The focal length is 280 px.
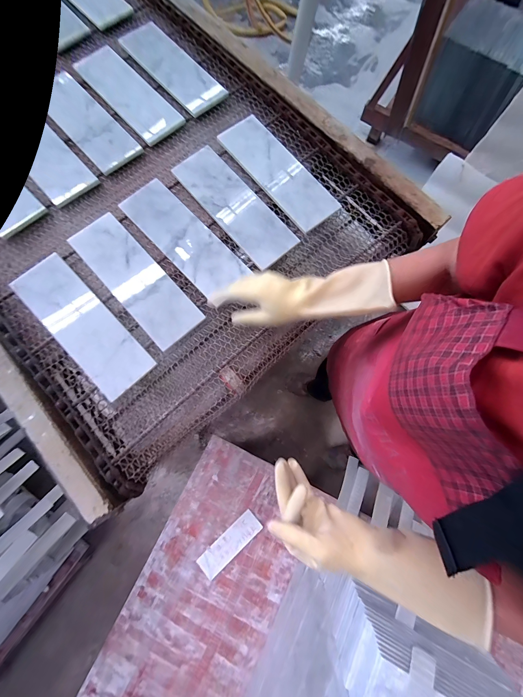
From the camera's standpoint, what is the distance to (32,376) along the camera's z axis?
0.518m

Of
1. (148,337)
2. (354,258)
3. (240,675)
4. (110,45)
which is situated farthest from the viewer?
(240,675)

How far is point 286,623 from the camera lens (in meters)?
0.818

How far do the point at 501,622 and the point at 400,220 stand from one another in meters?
0.660

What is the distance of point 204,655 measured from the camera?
890 mm

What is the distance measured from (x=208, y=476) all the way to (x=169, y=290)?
2.463ft

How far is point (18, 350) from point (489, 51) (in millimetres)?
2578

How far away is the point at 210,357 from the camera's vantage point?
0.533m

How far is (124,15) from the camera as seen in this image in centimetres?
79.2

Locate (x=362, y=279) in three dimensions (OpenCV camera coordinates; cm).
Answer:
(14.5, -9.8, 39.4)

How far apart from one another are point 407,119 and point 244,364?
2.134 meters

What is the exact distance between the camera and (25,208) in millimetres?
601

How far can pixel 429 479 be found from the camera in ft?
0.872

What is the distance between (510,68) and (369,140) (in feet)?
2.445

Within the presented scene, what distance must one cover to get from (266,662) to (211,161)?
1.396m

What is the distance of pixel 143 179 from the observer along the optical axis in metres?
0.634

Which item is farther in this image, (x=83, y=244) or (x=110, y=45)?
(x=110, y=45)

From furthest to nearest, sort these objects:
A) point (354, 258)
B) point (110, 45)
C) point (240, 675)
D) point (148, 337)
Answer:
point (240, 675), point (110, 45), point (354, 258), point (148, 337)

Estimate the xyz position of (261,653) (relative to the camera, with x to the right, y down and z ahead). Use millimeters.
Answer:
(-1, 973, 881)

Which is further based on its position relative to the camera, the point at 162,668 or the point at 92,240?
the point at 162,668

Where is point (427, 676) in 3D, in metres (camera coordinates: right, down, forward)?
(0.255, 0.503, 0.423)

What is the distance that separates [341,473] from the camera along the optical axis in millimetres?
1215
